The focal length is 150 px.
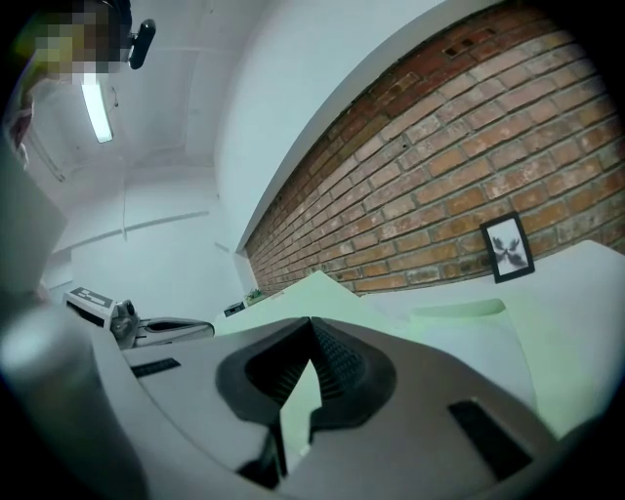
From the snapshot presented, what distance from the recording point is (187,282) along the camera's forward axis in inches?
58.54

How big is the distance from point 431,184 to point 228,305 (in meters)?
2.181

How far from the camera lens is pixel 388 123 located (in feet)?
1.209

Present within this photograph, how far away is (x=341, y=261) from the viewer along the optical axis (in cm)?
67.0

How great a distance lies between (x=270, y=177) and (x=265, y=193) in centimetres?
13.2

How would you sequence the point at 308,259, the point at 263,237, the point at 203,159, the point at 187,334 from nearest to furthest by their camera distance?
the point at 187,334 < the point at 308,259 < the point at 263,237 < the point at 203,159

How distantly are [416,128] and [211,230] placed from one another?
7.578ft

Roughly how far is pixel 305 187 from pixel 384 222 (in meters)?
0.448

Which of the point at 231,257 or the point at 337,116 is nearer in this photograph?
the point at 337,116

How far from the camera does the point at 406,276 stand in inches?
17.76

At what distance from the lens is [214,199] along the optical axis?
196.0 cm

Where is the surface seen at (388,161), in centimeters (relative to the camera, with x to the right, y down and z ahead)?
(24.5, -27.6, 41.3)

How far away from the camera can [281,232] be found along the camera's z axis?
1036 millimetres

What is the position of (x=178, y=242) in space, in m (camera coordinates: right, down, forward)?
(-1.765, -0.045, 1.539)

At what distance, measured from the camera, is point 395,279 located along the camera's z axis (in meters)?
0.483

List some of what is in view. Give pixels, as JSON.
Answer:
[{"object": "folder", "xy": [459, 342]}]

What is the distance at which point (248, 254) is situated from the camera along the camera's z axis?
184.3 centimetres

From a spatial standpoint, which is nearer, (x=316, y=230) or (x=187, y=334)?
(x=187, y=334)
